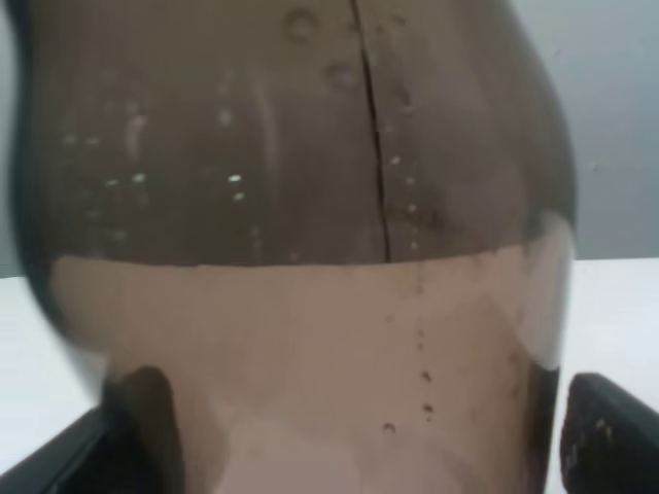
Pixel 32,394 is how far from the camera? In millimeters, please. roughly 276 mm
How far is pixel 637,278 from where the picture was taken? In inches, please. roughly 11.3 in
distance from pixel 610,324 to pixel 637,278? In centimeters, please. roughly 3.7 cm
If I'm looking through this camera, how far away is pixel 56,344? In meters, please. roughly 0.304 m
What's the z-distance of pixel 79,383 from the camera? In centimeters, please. roughly 27.9 cm
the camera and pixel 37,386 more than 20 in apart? no
